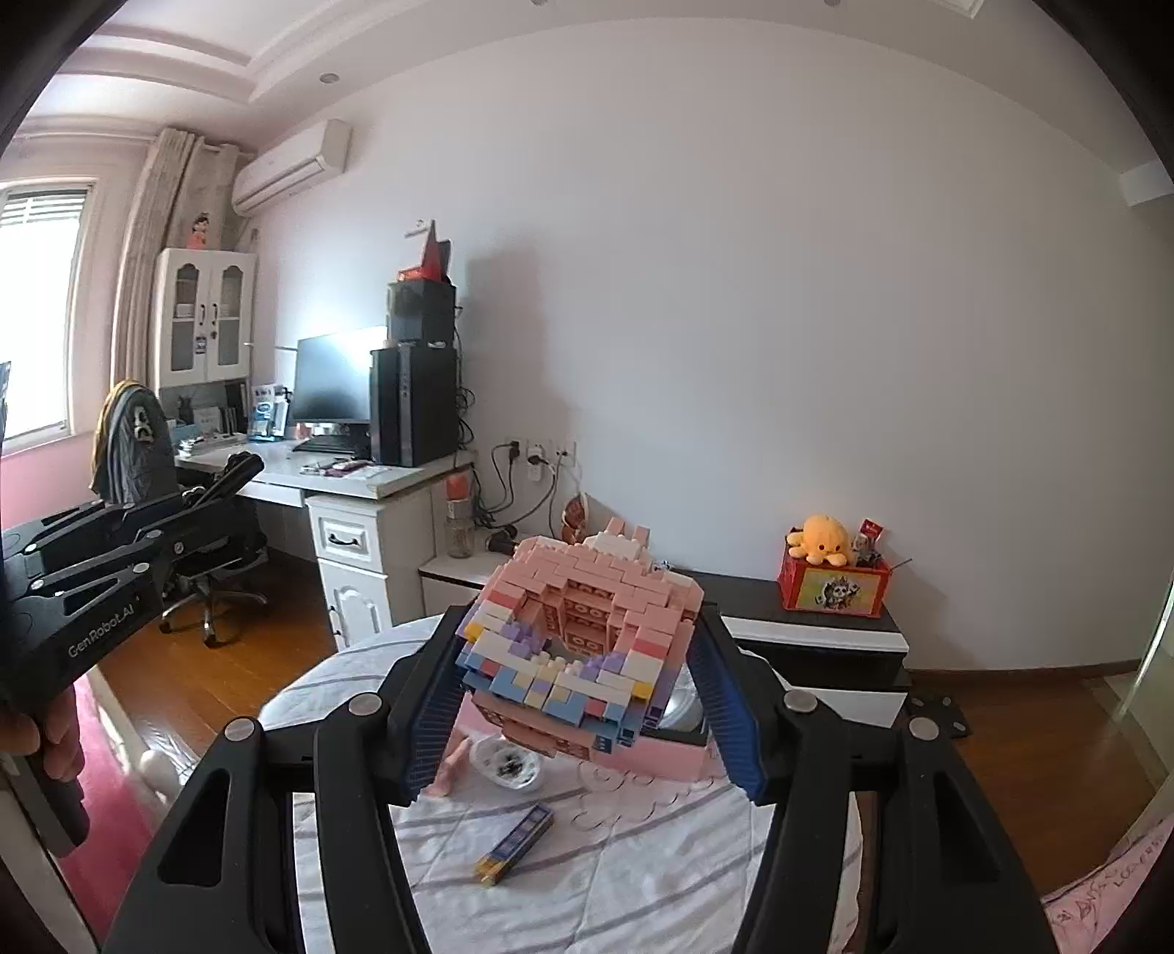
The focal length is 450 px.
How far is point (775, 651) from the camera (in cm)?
107.0
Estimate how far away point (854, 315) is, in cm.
112.8
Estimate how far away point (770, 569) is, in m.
1.40
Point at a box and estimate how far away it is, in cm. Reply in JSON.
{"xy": [850, 591], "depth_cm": 113.2}
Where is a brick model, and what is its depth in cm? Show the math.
Location: (617, 617)
Opposite edges: (482, 592), (676, 676)
Size in the image = √((676 − 482)² + (676 − 592)²) = 211 px
Physical size ≈ 4.8 cm
Distance = focal length × physical size ÷ size in the image = 450 × 4.8 ÷ 211 = 10.2 cm
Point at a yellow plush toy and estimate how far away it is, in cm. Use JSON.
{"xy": [821, 541], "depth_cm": 114.5}
